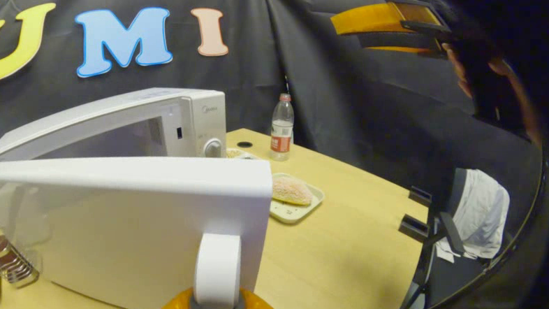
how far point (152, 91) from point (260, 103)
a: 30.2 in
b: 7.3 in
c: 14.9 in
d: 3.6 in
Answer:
a
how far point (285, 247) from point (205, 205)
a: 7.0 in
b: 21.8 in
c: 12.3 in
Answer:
c
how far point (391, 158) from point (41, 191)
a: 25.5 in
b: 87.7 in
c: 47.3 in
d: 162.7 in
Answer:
c
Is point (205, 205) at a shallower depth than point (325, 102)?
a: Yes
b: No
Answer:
a
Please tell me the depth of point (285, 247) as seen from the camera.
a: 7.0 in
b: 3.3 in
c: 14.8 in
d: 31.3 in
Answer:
c
